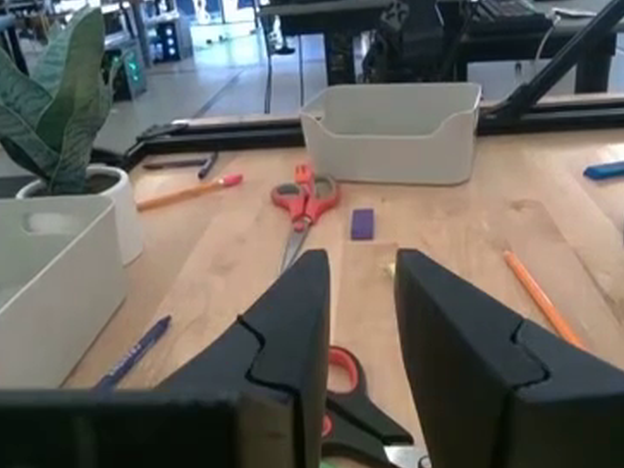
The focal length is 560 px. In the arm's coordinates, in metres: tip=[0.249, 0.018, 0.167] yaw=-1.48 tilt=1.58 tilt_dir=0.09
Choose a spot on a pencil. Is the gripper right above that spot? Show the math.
Pencil: at (520, 270)
Going straight down, the gripper lands: below the picture
Error right in the picture: about 0.130 m
Error up in the picture: about 0.275 m
Picture right, in the arm's axes = (cos(yaw), sin(yaw)) = (cos(-1.48), sin(-1.48)) = (0.091, -0.996)
Picture up, in the arm's axes = (-sin(yaw), cos(yaw)) = (0.996, 0.091)
Move = error right * picture right + error up * picture up = 0.130 * (0.091, -0.996) + 0.275 * (0.996, 0.091) = (0.286, -0.104) m
New position = tip + move = (0.249, 0.018) + (0.286, -0.104) = (0.535, -0.086) m
Distance to move = sqrt(0.286^2 + (-0.104)^2) = 0.304 m
Lined up (within 0.02 m)? 0.304 >= 0.02, so no
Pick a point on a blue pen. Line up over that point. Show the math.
Blue pen: at (148, 339)
Going straight down, the gripper lands: below the picture
Error right in the picture: about -0.142 m
Error up in the picture: about 0.231 m
Picture right, in the arm's axes = (cos(yaw), sin(yaw)) = (cos(-1.48), sin(-1.48)) = (0.091, -0.996)
Picture up, in the arm's axes = (-sin(yaw), cos(yaw)) = (0.996, 0.091)
Move = error right * picture right + error up * picture up = -0.142 * (0.091, -0.996) + 0.231 * (0.996, 0.091) = (0.217, 0.162) m
New position = tip + move = (0.249, 0.018) + (0.217, 0.162) = (0.466, 0.180) m
Distance to move = sqrt(0.217^2 + 0.162^2) = 0.271 m
Lined up before the move (within 0.02 m)? 0.271 >= 0.02, so no
